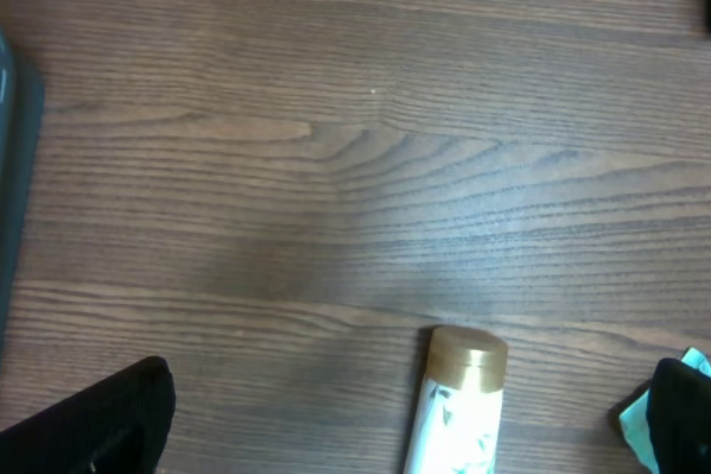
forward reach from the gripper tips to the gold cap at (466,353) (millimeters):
131
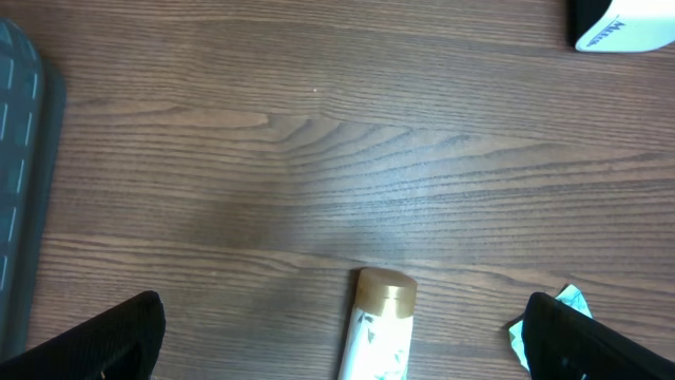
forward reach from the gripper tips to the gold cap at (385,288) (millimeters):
130
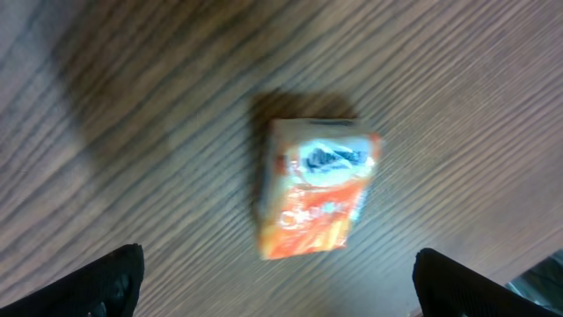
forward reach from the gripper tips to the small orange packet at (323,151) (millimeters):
44
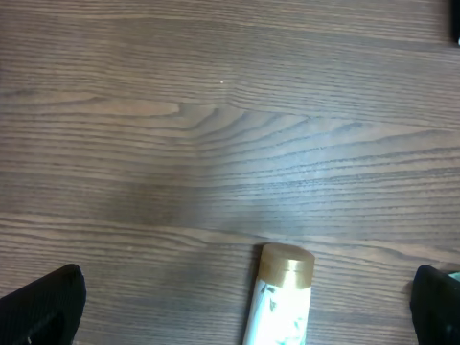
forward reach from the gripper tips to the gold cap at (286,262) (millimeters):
130
